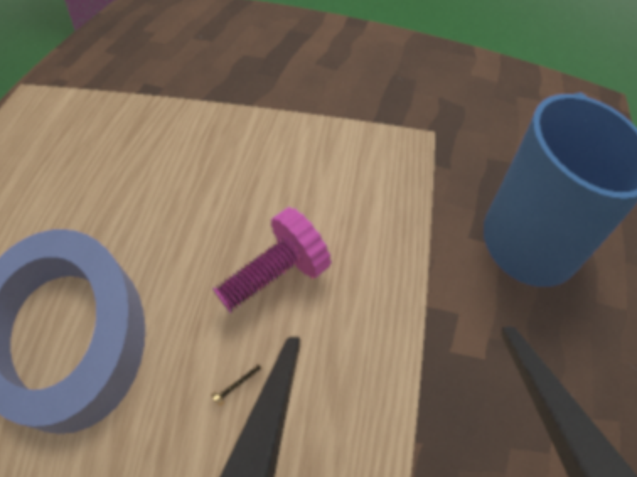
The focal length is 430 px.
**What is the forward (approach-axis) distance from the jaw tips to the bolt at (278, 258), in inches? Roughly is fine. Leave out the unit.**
3

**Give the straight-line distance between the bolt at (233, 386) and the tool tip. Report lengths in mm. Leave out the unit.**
105

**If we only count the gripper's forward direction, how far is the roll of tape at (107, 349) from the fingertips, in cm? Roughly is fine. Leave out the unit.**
3

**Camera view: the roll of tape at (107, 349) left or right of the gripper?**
left

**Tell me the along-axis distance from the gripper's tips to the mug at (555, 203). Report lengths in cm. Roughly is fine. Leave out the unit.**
6

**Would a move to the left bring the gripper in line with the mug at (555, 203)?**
No.

